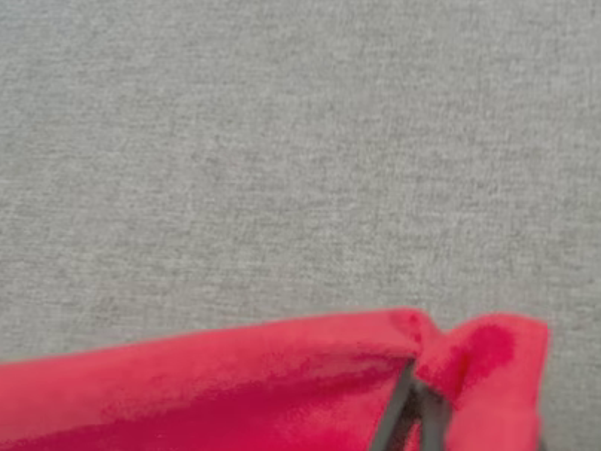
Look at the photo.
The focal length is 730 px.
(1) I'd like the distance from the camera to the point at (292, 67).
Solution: Maybe 24.6 cm.
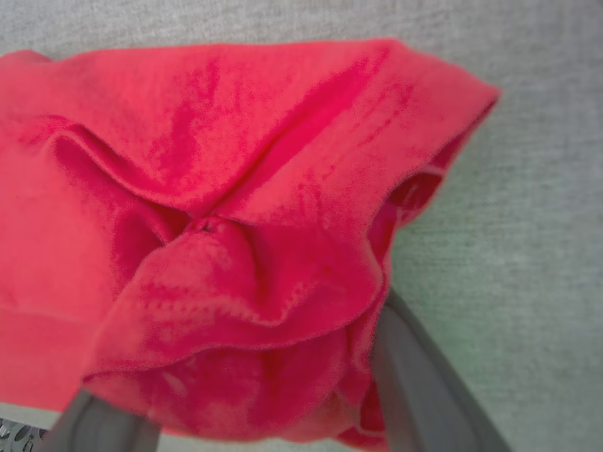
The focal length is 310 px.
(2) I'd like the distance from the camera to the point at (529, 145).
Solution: Maybe 8.4 cm.
